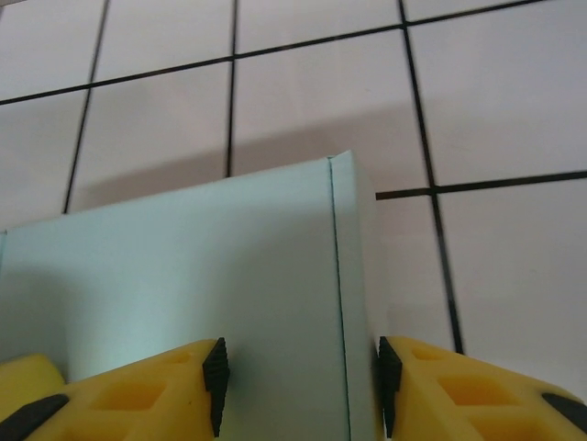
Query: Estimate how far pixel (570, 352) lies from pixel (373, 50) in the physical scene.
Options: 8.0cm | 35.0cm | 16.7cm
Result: 16.7cm
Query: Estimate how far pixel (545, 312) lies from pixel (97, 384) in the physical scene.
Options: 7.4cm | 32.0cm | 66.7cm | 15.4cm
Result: 15.4cm
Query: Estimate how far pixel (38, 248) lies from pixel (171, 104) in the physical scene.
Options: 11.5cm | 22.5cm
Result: 11.5cm
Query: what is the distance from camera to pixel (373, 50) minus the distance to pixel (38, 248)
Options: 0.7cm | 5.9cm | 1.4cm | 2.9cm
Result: 5.9cm
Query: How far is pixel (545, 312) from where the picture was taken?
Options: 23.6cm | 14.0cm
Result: 14.0cm
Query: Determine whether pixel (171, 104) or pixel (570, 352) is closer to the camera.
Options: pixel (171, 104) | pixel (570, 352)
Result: pixel (570, 352)
